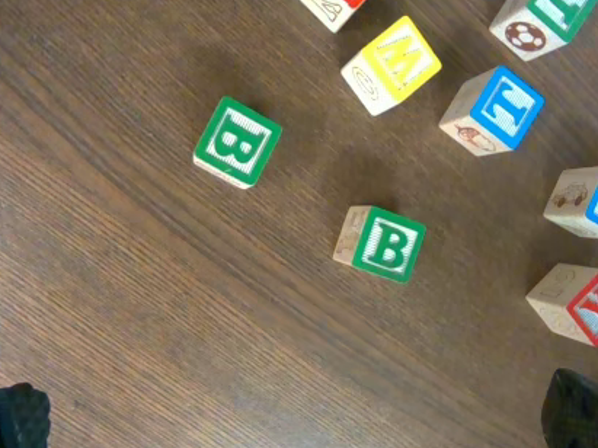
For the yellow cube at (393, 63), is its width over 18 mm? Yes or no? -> Yes
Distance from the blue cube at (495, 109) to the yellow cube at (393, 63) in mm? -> About 55 mm apart.
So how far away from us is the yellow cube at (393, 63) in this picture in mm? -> Close to 216 mm.
